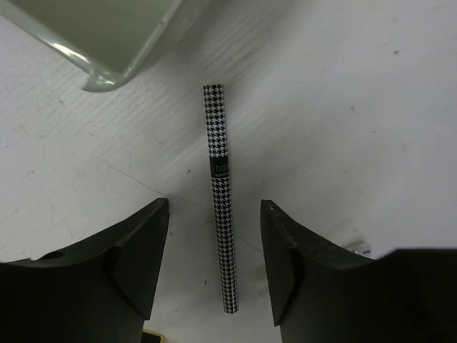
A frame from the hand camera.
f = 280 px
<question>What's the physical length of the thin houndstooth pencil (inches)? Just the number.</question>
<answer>5.2</answer>
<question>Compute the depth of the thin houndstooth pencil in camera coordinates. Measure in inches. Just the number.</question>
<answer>6.0</answer>
